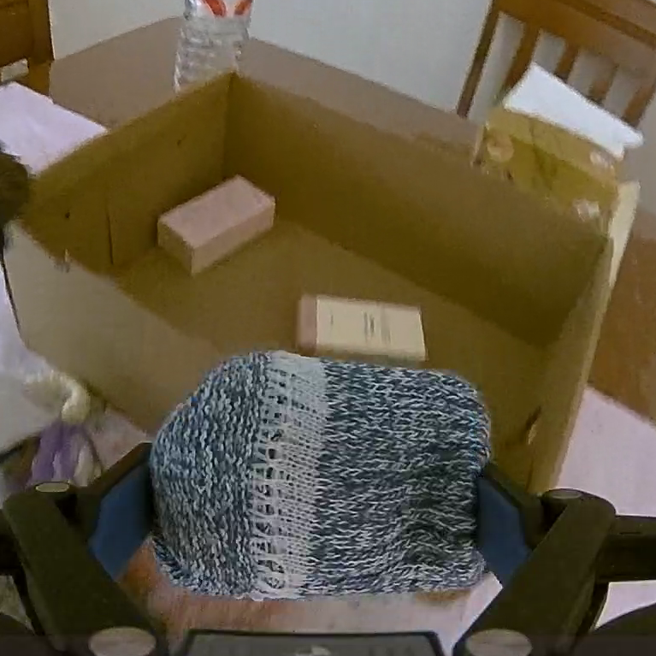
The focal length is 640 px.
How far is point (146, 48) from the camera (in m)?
0.694
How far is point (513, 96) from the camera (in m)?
0.556
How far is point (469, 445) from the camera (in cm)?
12.5
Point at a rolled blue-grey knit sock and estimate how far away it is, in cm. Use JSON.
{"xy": [322, 487], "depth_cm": 11.7}
